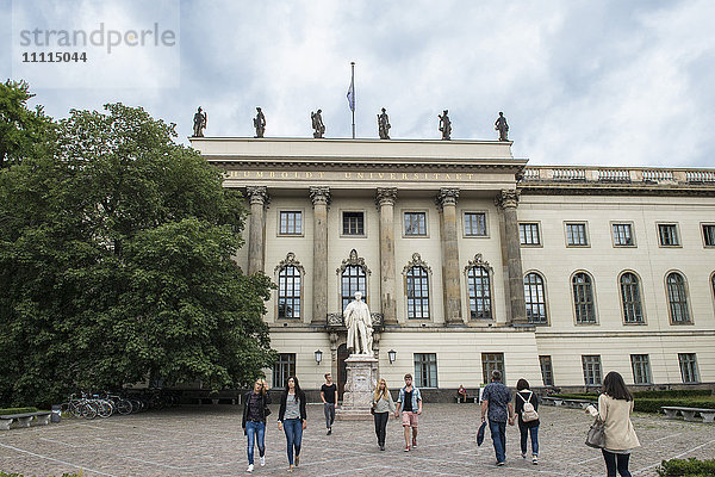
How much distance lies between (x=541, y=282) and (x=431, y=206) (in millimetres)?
9498

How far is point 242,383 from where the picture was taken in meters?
27.2

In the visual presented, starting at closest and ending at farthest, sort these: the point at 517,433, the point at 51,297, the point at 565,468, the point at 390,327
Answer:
1. the point at 565,468
2. the point at 517,433
3. the point at 51,297
4. the point at 390,327

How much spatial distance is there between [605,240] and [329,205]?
20265 mm

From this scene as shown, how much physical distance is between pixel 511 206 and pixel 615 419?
30.0 m

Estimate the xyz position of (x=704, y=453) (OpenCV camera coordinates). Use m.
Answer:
(8.01, 4.96, 12.27)

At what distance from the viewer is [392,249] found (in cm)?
3541

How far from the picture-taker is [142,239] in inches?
915

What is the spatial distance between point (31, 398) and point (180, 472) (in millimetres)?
16421

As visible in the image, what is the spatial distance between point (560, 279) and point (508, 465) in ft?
95.4

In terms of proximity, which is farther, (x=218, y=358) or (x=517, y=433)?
(x=218, y=358)

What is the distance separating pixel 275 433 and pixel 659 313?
31772 millimetres

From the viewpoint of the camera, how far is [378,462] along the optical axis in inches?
451

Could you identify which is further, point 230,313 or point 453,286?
point 453,286

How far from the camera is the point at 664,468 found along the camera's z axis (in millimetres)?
8328

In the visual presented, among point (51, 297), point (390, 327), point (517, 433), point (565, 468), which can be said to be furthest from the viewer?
point (390, 327)

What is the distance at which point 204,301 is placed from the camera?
24703 mm

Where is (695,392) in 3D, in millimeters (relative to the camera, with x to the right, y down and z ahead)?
(19767, 9029, 31156)

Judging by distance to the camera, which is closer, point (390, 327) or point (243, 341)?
point (243, 341)

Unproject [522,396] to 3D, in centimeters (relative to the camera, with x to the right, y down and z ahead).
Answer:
(353, 338, 1138)

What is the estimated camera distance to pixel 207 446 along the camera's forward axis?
1409 cm

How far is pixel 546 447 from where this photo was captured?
13750mm

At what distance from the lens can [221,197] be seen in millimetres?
28250
